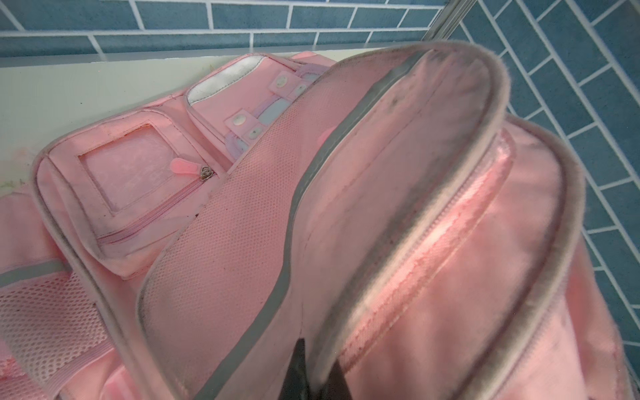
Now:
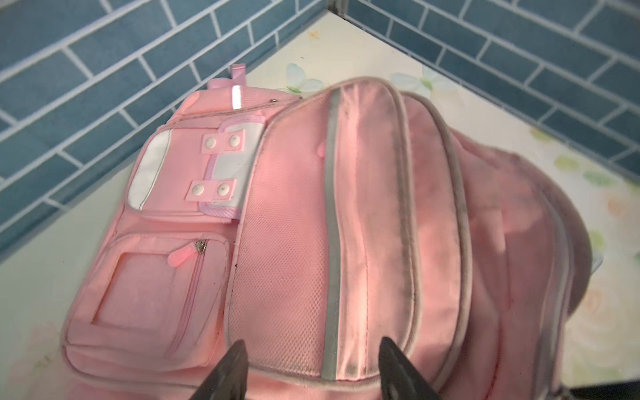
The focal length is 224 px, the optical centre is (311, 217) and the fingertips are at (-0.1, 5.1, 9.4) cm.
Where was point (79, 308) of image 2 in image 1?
[81, 136]
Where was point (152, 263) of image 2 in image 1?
[161, 152]
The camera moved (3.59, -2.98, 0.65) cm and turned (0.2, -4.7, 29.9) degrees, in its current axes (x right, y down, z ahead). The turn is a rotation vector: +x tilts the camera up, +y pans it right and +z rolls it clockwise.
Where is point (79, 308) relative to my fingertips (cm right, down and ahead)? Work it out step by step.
In image 1: (81, 136)
Lens distortion: small, but non-square pixels can throw off triangulation
Estimated depth ≈ 22.0 cm
Right of the camera ≈ -22.9 cm
Down from the camera ≈ 8.2 cm
Offset = (right, down, depth) − fingertips = (-22.9, 8.2, 22.0) − (-0.1, 5.1, 9.4) = (-22.8, 3.1, 12.6) cm
If I closed now, would that point be between the fingertips? no
